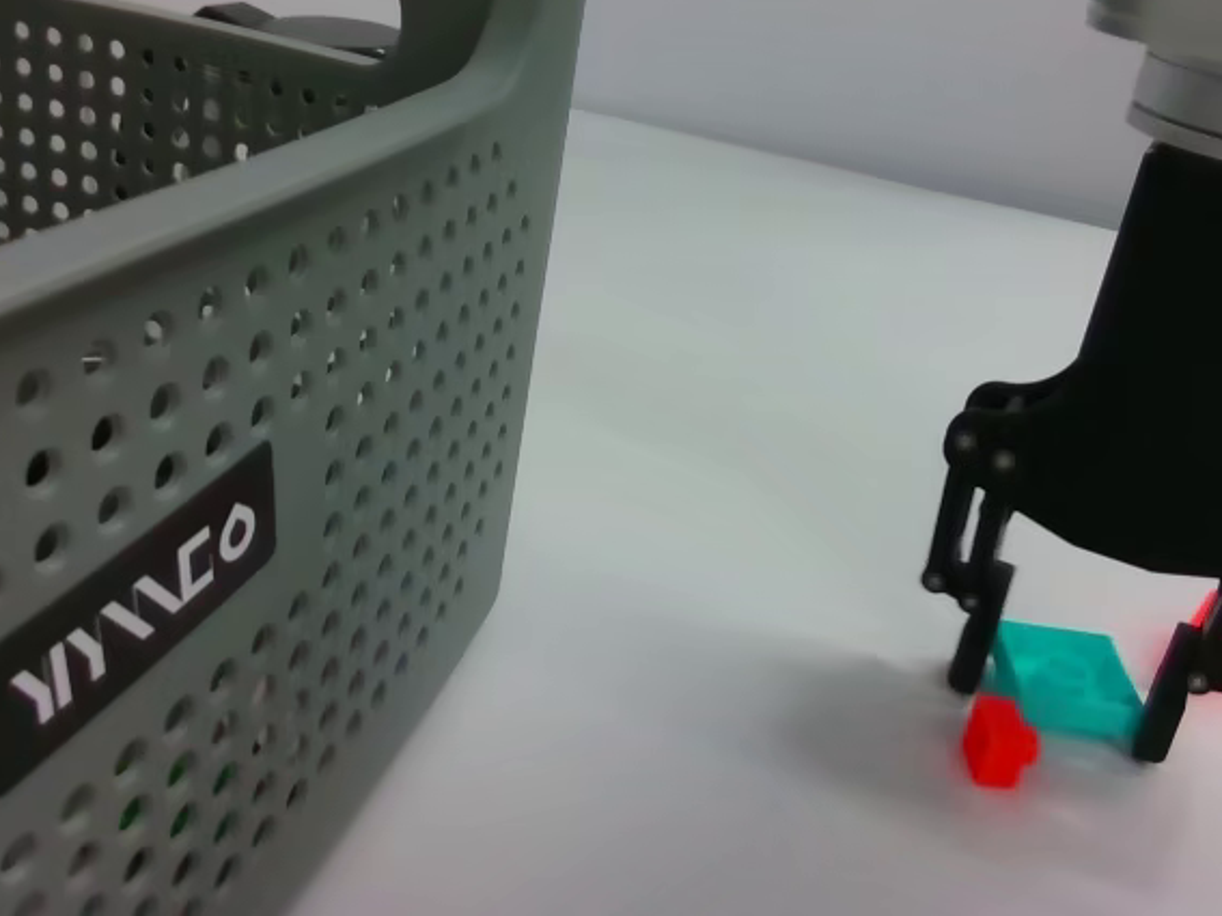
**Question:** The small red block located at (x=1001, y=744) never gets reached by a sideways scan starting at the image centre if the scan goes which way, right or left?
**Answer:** Left.

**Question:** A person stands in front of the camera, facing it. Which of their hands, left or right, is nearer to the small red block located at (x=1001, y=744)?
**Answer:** Left.

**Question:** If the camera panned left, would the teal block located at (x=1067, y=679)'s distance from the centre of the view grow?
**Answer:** Yes.

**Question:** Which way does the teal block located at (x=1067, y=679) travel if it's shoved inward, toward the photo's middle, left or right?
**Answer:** Left.

